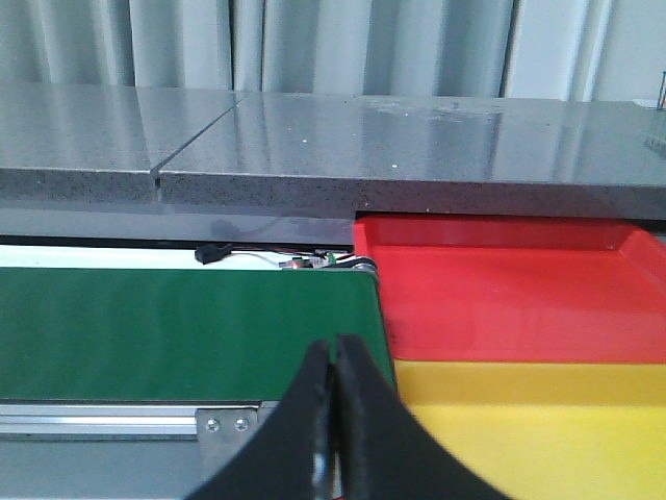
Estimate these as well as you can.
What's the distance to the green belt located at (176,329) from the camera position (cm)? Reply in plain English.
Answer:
Estimated at 33.6 centimeters.
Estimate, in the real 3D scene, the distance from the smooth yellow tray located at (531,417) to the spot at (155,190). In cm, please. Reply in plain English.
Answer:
Just about 42.9 centimeters.
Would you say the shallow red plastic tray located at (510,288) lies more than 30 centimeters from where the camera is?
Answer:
Yes
